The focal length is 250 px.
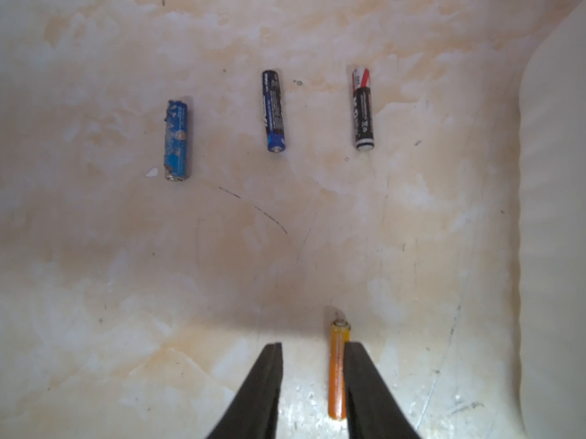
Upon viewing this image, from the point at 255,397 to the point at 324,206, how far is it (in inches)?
3.70

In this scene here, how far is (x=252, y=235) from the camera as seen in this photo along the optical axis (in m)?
0.145

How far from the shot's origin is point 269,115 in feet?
0.456

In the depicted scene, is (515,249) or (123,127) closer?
(515,249)

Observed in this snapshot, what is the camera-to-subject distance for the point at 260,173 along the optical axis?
0.482ft

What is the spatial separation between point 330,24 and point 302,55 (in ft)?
0.082

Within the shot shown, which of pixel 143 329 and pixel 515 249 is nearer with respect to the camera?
pixel 515 249

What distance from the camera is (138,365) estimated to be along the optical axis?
14.6cm

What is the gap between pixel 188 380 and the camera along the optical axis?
14.2 cm

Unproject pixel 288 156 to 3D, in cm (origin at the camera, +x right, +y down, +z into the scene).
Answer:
(-0.2, -3.5, 14.6)

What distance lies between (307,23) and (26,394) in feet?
0.856

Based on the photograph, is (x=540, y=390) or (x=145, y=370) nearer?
(x=540, y=390)

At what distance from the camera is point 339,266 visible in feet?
0.451

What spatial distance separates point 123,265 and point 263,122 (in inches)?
4.47

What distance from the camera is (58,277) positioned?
156 millimetres

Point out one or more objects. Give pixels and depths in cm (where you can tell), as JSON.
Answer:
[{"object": "pale blue battery", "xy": [176, 139], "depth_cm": 14.4}, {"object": "black-and-red battery", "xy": [363, 108], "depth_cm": 13.4}, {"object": "dark blue battery", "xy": [273, 110], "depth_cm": 14.0}, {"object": "plain orange battery", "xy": [337, 372]}]

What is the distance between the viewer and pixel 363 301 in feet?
0.441

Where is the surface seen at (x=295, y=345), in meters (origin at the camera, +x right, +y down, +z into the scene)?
(0.002, 0.065, 0.137)
